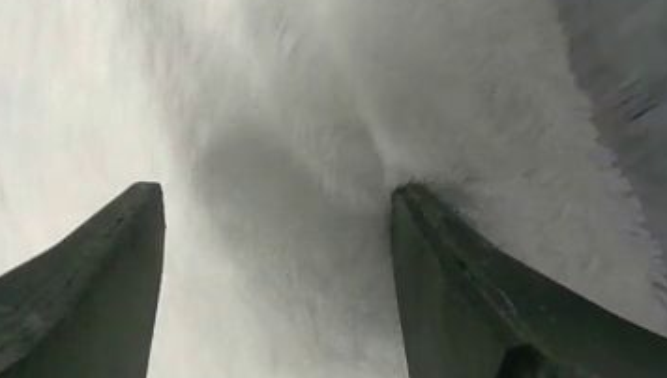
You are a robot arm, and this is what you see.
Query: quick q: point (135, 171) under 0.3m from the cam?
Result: Yes.
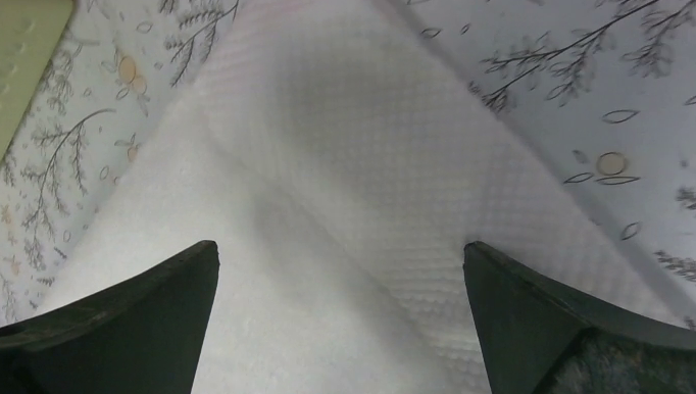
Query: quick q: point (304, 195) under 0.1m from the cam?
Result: No.
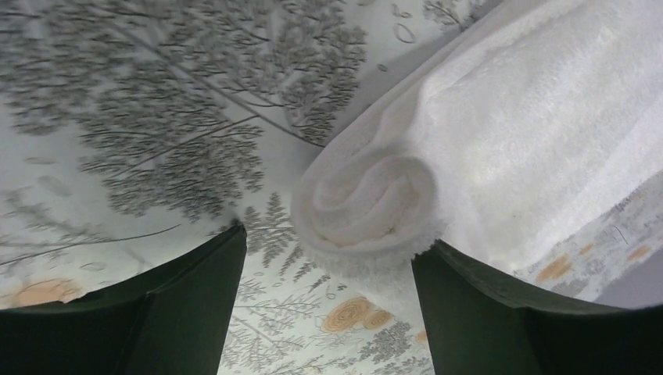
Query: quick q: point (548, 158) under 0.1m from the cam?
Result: No.
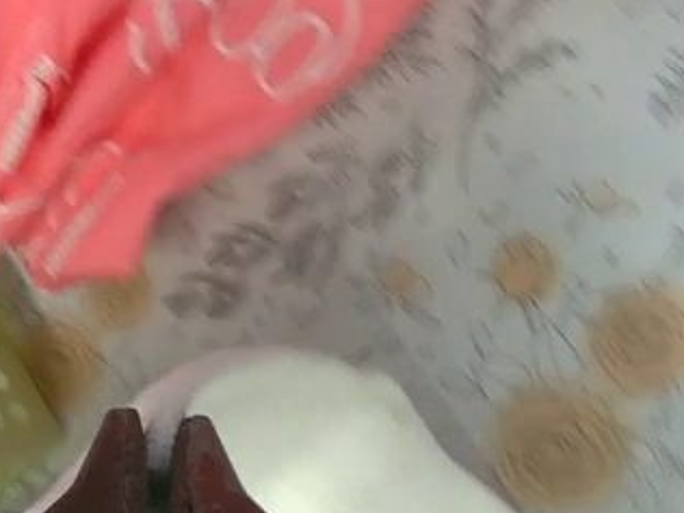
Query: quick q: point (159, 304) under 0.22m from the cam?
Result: No.
